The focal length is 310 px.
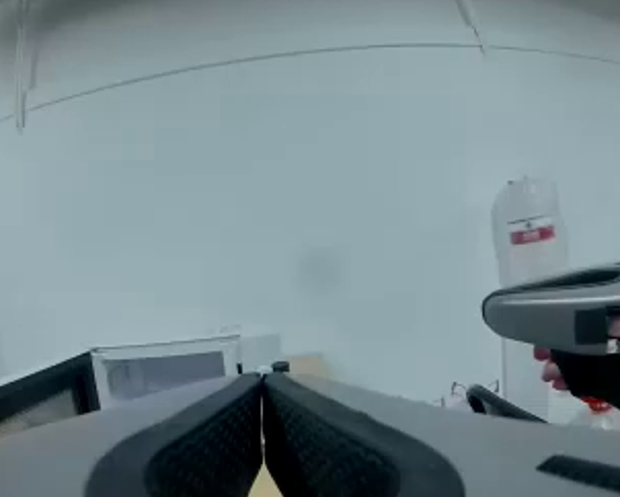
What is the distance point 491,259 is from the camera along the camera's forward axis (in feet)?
4.699

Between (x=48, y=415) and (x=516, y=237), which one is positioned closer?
(x=48, y=415)

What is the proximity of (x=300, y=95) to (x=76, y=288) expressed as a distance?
1388 millimetres

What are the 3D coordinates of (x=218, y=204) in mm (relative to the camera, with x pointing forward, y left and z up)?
(1279, 390, 189)

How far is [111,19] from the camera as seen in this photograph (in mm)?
1235

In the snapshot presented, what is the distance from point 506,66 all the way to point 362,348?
172.5 cm

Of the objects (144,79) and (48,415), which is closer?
(48,415)

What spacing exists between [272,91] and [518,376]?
1.820 meters

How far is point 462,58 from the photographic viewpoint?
1.480 metres

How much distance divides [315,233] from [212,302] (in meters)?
0.529

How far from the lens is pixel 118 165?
4.007 feet

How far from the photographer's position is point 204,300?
1.254 m

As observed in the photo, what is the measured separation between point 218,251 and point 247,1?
134.7 cm

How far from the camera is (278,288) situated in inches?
51.10

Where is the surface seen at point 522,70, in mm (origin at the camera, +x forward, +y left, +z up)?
(1531, -1291, 1003)

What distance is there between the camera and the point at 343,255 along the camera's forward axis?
1.340 m

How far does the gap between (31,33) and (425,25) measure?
2353 millimetres

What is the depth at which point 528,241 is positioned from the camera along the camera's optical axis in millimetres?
1226

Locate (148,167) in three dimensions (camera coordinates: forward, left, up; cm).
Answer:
(124.2, 72.1, 36.5)

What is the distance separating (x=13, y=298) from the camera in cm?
111.9
